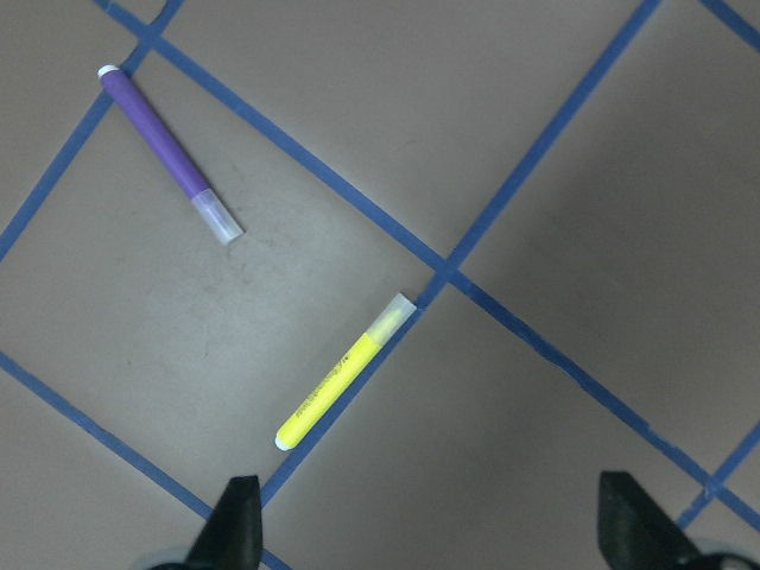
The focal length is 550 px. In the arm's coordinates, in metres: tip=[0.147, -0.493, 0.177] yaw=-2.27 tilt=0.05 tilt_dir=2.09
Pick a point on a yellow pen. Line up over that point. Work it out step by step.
Yellow pen: at (399, 309)
Where the gripper would land: (409, 335)
Offset right in the picture ≈ -0.006 m
Offset up in the picture ≈ 0.016 m
Picture right, in the arm's axes = (cos(yaw), sin(yaw)) = (cos(-2.27), sin(-2.27)) = (-0.644, -0.765)
Picture up, in the arm's axes = (-sin(yaw), cos(yaw)) = (0.765, -0.644)
Move = offset right × picture right + offset up × picture up = -0.006 × (-0.644, -0.765) + 0.016 × (0.765, -0.644) = (0.016, -0.006) m
New position = tip + move = (0.147, -0.493) + (0.016, -0.006) = (0.163, -0.499) m
Length of the move = √(0.016² + (-0.006)²) = 0.017 m
Already lined up (within 0.02 m)? 0.017 < 0.02, so yes
